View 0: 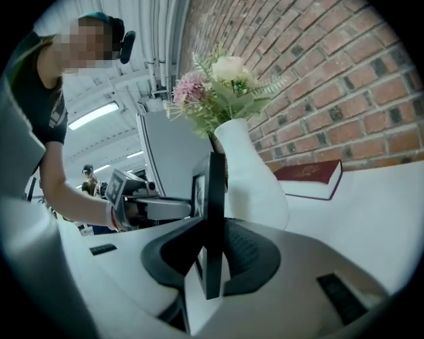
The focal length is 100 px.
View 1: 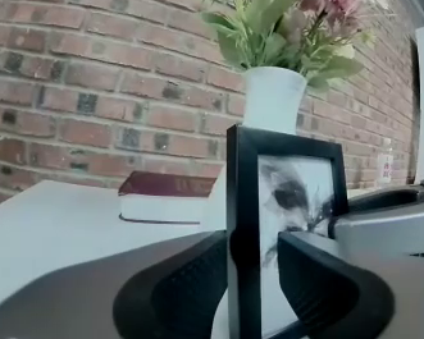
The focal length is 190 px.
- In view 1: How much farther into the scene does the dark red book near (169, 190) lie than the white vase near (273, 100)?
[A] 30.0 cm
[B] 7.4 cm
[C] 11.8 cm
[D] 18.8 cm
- [D] 18.8 cm
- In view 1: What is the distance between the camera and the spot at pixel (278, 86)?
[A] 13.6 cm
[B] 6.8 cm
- [A] 13.6 cm
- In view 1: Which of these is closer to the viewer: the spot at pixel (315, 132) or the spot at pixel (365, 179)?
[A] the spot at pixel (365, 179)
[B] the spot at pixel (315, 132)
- [B] the spot at pixel (315, 132)
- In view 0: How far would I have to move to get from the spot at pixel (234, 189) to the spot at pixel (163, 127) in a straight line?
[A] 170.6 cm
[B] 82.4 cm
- [B] 82.4 cm
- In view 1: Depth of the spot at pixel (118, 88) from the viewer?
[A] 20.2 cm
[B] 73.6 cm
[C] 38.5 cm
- [C] 38.5 cm
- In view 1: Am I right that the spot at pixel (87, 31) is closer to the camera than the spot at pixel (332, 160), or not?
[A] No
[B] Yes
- [A] No
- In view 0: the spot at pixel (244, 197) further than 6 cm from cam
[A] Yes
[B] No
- [A] Yes
